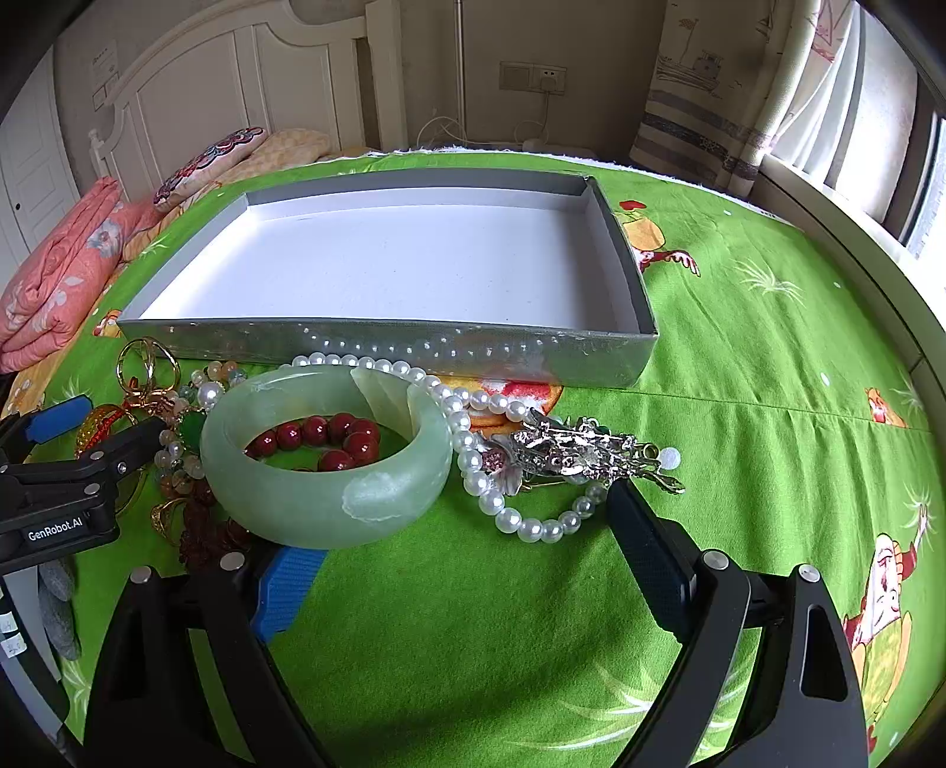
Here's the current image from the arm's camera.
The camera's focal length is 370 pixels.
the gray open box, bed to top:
32 millimeters
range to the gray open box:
190 millimeters
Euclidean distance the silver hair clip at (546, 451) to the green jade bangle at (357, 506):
63 millimeters
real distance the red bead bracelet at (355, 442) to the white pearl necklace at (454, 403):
37 millimeters
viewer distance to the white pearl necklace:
124 millimeters
